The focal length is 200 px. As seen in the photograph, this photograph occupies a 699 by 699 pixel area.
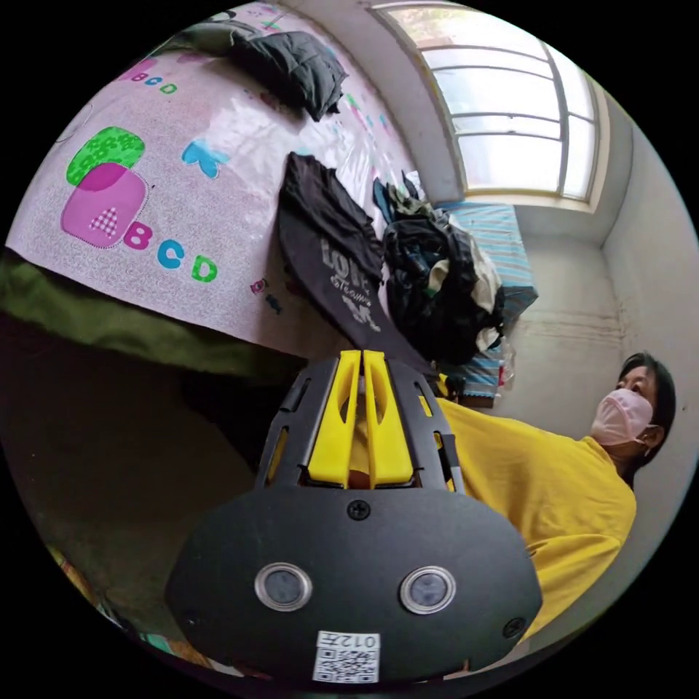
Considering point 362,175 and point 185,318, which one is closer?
point 185,318

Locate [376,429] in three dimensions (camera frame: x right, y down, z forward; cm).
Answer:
(0.9, 2.9, 7.6)

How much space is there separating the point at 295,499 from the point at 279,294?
491 millimetres

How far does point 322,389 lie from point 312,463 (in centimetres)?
3.5

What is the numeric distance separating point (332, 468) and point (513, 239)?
2980mm

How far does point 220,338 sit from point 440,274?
4.042 ft

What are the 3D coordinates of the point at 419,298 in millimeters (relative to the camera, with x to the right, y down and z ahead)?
(398, -344, 1157)

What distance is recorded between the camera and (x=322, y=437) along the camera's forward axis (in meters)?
0.073

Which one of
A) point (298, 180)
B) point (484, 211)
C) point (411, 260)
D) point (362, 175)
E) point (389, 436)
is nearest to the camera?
point (389, 436)

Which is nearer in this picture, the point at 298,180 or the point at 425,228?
the point at 298,180

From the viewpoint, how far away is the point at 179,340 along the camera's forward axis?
0.279m

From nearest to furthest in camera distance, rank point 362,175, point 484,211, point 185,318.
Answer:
1. point 185,318
2. point 362,175
3. point 484,211

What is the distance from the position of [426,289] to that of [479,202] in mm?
2366

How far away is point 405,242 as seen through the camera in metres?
1.090

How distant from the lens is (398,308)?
1.096 meters

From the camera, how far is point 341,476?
61mm

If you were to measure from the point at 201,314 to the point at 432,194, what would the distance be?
317.8 cm

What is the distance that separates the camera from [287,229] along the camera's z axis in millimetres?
429

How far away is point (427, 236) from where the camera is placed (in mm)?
1101

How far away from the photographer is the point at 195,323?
0.969 feet

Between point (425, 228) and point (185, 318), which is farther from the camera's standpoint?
point (425, 228)

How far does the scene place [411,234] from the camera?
109.2 cm

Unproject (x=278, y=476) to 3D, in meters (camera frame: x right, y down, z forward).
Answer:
(-0.025, 0.041, 0.059)
